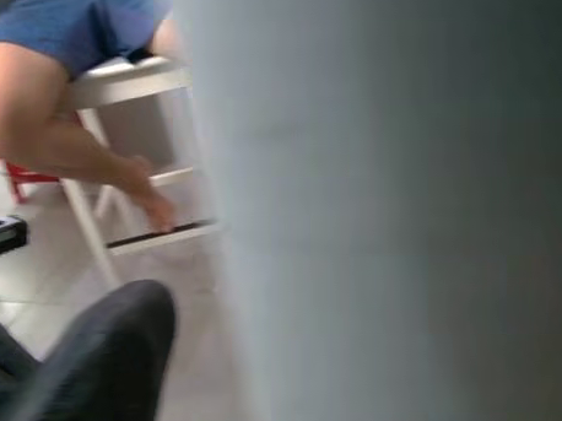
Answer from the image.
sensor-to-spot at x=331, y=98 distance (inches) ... 2.6
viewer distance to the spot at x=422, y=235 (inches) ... 2.4
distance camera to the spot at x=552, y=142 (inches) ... 2.4
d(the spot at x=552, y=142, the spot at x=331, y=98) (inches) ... 1.1
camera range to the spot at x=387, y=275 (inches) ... 2.6
